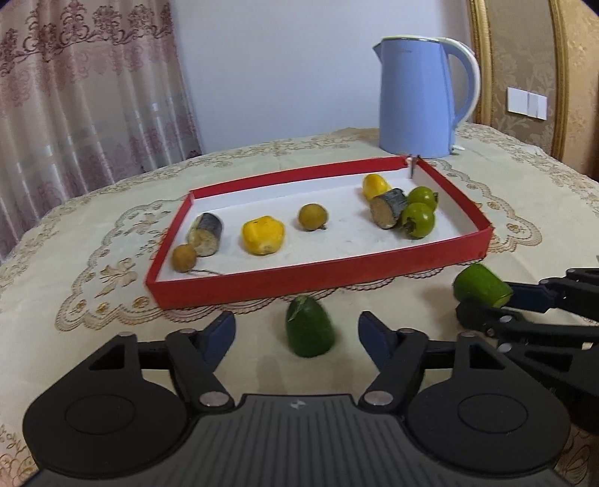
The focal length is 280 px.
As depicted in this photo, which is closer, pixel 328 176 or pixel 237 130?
pixel 328 176

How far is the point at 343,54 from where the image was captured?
95.1 cm

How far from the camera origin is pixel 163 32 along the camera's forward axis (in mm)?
912

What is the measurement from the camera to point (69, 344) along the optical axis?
0.650 feet

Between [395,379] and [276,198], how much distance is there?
1.055 feet

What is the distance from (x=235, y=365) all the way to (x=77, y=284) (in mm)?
259

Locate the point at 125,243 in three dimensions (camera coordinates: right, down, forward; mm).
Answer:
(-239, -8, 338)

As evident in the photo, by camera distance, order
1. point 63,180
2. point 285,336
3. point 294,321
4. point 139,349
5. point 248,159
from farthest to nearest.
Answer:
point 63,180 → point 248,159 → point 285,336 → point 294,321 → point 139,349

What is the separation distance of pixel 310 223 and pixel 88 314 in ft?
0.85

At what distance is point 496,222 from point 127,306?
416 mm

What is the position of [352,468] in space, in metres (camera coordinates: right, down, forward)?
(0.010, 0.041, 0.040)

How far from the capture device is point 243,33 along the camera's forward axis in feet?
3.08

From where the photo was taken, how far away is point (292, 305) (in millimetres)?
176

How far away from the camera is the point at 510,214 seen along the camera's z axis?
0.28 metres

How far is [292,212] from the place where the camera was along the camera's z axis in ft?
1.09

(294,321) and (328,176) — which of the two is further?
(328,176)

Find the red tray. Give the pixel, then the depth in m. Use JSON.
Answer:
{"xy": [318, 279], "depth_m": 0.219}

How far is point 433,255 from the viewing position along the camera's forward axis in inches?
8.49

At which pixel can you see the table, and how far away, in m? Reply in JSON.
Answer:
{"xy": [524, 224], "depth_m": 0.263}
